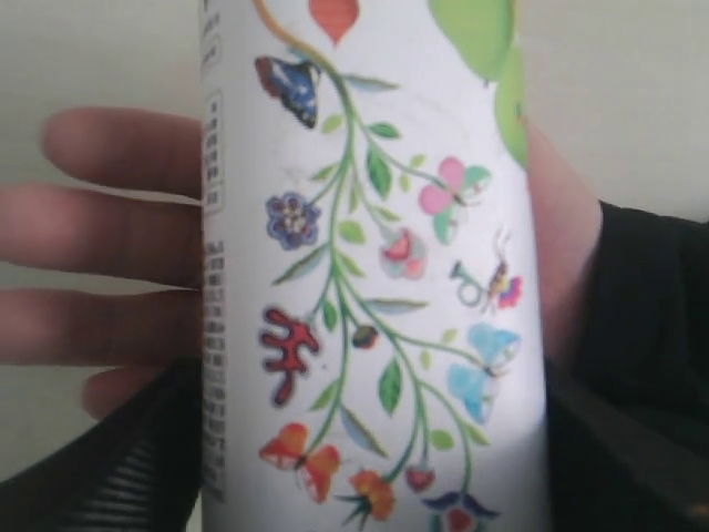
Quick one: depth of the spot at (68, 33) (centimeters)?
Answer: 20.1
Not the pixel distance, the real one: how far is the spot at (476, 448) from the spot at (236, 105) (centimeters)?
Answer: 6.2
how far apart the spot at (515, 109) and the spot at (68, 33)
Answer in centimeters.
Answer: 18.0
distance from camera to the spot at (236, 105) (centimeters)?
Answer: 8.4
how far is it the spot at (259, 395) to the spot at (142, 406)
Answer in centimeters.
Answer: 2.7
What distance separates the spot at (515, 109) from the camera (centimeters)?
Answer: 8.9
